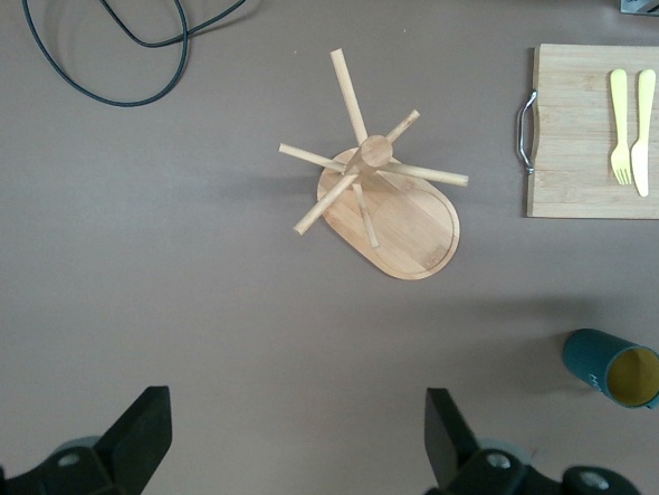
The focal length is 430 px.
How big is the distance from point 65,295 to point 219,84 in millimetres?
370

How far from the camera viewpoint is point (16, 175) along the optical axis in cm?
59.4

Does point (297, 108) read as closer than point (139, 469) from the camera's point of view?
No

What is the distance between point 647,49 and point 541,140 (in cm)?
19.2

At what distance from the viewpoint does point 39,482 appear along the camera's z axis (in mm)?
98

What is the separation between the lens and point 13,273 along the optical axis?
603mm

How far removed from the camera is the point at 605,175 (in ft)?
2.01

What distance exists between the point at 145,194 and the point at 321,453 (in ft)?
1.49

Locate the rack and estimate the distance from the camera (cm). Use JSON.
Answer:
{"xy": [402, 213], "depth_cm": 61.1}

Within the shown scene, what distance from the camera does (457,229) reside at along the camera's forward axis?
2.022ft

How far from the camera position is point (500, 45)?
1.997 feet

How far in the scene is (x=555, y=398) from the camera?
2.137ft

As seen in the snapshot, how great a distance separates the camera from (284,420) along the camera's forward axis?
635 mm

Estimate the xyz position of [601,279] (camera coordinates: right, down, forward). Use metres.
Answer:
(0.403, 0.048, 0.641)

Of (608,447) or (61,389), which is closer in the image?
(61,389)

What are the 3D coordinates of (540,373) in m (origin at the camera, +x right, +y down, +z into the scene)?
(0.316, 0.189, 0.647)

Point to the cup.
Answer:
[614, 368]

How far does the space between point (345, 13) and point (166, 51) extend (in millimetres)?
252

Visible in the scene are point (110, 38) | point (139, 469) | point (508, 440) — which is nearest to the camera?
point (139, 469)
